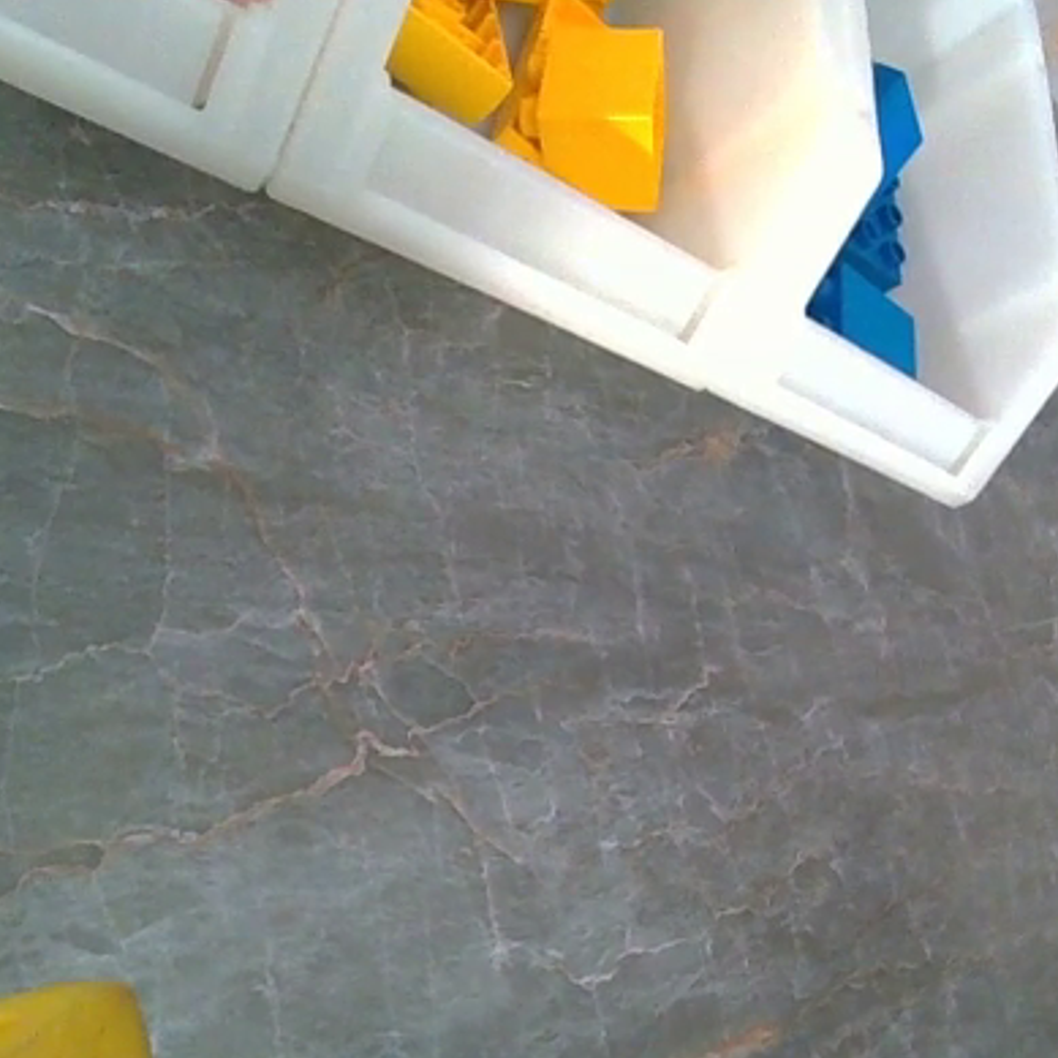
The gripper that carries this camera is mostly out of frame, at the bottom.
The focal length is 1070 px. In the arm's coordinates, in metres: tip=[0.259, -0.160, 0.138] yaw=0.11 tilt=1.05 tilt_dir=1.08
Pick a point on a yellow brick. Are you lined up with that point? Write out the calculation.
Yellow brick: at (605, 96)
Spot straight below the gripper: (146, 1028)
Error right in the image ≈ 0.062 m
Error up in the image ≈ 0.216 m
Image right, in the arm's axes = (cos(yaw), sin(yaw)) = (cos(0.11), sin(0.11)) = (0.994, 0.110)
Image up, in the arm's axes = (-sin(yaw), cos(yaw)) = (-0.110, 0.994)
Move = error right * image right + error up * image up = 0.062 * (0.994, 0.110) + 0.216 * (-0.110, 0.994) = (0.038, 0.222) m
Goal = tip + move = (0.259, -0.160) + (0.038, 0.222) = (0.297, 0.062) m
Distance to move = sqrt(0.038^2 + 0.222^2) = 0.225 m
Lined up (within 0.02 m)? 0.225 >= 0.02, so no
